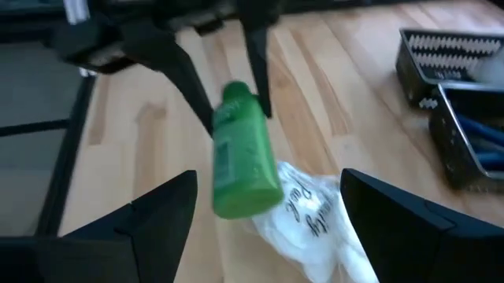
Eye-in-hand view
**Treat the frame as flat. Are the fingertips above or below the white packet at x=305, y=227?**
The fingertips appear above the white packet at x=305, y=227 in the frame.

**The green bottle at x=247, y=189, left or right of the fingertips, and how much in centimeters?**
I'd say 1.2 centimetres left.

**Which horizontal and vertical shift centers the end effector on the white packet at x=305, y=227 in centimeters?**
Shift 3.2 centimetres right and 8.0 centimetres down.

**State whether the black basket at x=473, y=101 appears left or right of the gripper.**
Hmm, right.

